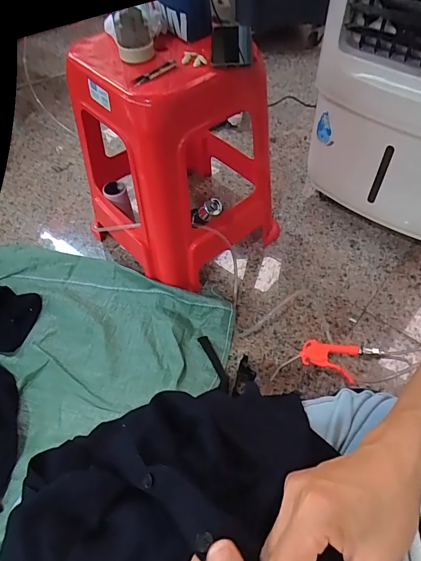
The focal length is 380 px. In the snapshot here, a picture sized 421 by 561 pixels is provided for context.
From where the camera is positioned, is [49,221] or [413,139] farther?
[49,221]

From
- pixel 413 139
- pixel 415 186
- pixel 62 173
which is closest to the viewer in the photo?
pixel 413 139

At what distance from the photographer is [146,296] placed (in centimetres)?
96.1

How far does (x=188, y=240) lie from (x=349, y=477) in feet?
2.18

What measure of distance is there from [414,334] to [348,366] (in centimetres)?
19.1

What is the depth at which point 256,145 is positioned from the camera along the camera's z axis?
3.036ft

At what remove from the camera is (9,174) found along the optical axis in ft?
4.17

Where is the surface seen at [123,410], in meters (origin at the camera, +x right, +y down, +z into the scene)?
(-0.186, 0.278, 0.811)

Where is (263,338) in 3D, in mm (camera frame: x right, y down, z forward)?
(127, 139, 902)

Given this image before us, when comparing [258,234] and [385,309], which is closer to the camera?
[385,309]

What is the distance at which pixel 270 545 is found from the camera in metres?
0.25

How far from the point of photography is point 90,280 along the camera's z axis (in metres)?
1.01

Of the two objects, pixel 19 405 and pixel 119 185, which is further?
pixel 119 185

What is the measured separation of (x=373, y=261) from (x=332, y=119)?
386mm

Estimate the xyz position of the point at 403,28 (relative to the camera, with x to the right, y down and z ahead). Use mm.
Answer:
(345, -451, 676)

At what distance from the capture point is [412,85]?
0.70 meters

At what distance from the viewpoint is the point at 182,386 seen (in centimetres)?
81.3

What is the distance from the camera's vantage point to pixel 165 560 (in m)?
0.27

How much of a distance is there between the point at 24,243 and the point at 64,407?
0.52 meters

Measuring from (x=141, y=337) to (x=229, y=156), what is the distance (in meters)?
0.56

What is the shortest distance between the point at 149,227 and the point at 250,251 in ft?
1.07

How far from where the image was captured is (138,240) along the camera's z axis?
2.875ft

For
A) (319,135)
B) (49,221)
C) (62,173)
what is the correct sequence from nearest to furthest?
1. (319,135)
2. (49,221)
3. (62,173)
